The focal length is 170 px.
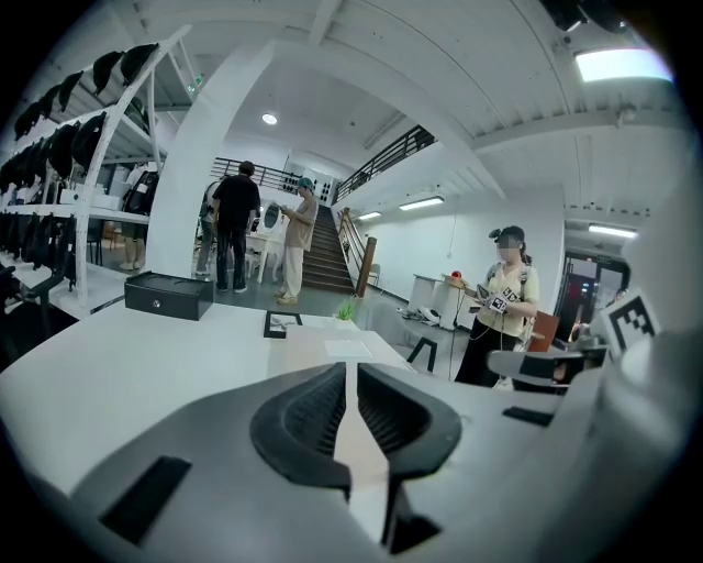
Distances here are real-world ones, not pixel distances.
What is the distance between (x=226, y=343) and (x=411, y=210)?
468.0 centimetres

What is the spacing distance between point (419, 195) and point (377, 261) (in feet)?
7.516

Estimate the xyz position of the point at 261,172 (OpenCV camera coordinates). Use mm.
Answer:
(-3360, -4152, 5171)

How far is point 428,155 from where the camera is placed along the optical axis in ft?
7.072

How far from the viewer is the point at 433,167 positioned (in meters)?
2.235

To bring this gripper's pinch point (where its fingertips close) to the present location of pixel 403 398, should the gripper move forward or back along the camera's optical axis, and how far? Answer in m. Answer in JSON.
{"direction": "back", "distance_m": 0.045}

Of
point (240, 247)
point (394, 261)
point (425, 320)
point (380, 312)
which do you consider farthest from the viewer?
point (394, 261)

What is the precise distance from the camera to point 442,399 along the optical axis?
0.061 metres

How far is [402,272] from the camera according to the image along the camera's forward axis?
412.6cm

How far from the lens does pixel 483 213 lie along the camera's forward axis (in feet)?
8.025

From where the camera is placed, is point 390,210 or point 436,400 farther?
point 390,210

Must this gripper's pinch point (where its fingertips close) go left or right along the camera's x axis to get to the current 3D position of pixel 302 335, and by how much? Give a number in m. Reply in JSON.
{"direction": "left", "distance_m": 0.115}

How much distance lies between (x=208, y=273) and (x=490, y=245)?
4.814 meters

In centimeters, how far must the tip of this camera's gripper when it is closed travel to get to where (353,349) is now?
25.4

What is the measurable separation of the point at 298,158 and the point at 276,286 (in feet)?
20.339

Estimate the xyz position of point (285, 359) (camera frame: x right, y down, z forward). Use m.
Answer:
(-0.148, 0.174, 0.339)

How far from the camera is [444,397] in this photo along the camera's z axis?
6.2 centimetres

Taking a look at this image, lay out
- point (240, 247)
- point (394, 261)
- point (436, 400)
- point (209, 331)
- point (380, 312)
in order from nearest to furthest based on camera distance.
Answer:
point (436, 400) → point (209, 331) → point (380, 312) → point (240, 247) → point (394, 261)

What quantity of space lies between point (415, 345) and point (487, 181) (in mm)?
3120

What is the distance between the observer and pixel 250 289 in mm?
2246

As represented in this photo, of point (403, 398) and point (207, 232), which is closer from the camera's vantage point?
point (403, 398)

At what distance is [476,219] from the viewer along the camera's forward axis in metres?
2.572

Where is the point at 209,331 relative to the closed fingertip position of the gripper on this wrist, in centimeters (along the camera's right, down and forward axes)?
(-36.1, 7.1, 22.1)

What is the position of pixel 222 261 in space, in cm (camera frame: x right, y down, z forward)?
(-162.4, -26.0, 178.8)

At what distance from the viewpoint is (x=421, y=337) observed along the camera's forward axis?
106.9 centimetres

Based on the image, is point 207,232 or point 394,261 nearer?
point 207,232

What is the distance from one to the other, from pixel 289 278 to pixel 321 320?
5.194ft
